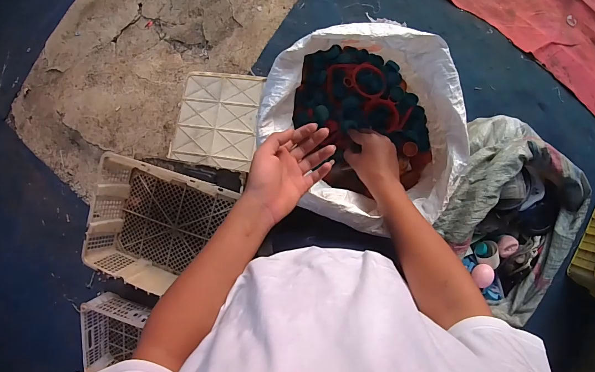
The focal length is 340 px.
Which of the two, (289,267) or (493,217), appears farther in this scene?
(493,217)

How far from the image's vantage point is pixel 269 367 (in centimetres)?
22.6

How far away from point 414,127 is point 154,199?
815mm

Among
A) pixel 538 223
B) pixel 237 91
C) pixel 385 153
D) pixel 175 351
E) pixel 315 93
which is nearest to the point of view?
pixel 175 351

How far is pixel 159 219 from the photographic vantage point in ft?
3.408

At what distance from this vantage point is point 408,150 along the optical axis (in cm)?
68.6

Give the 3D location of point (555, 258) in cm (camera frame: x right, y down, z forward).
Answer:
(67.9, 18.4, 69.1)

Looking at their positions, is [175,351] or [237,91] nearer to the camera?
[175,351]

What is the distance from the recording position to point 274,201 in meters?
0.452

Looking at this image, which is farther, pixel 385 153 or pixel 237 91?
pixel 237 91

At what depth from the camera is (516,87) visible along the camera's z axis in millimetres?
1440

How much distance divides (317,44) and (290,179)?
0.723 feet

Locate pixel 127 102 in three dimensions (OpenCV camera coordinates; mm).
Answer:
(-841, -416, 1498)

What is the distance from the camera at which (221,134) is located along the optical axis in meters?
1.165

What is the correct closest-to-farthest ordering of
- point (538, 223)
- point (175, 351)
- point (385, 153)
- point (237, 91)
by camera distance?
point (175, 351)
point (385, 153)
point (538, 223)
point (237, 91)

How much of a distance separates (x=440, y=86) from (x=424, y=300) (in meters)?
0.336

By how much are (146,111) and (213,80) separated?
0.530 metres

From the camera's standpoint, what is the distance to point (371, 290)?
330 millimetres

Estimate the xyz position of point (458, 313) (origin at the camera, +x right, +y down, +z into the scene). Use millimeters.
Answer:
(197, 156, 363)

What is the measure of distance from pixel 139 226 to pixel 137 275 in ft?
0.647

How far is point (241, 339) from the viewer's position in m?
0.281

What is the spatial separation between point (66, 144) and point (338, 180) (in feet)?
5.197

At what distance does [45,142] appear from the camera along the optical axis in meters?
1.525
